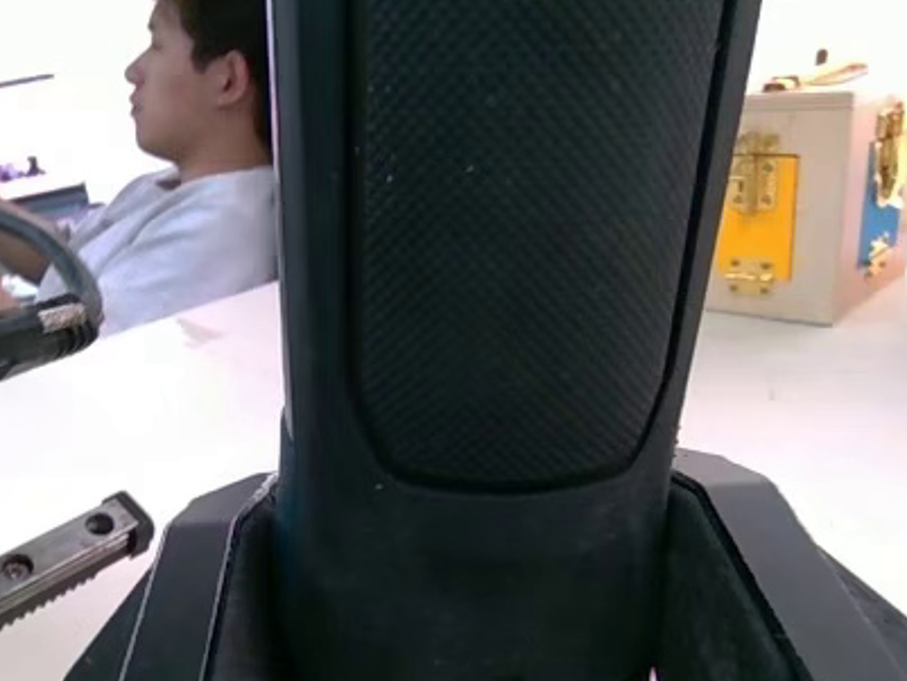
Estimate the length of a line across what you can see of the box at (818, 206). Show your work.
Actual size ≈ 13.0 cm
Endpoints: (799, 320), (840, 86)
Apparent size = √((840 - 799)² + (320 - 86)²) = 238 px
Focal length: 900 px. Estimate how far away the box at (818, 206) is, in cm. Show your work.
Depth = focal length × actual size / apparent size = 900 × 13.0 / 238 = 49.2 cm
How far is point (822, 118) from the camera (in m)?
0.490
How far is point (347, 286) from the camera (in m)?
0.066
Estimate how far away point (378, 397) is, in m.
0.069
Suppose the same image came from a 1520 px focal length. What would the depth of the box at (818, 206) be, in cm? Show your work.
Depth = focal length × actual size / apparent size = 1520 × 13.0 / 238 = 83.0 cm
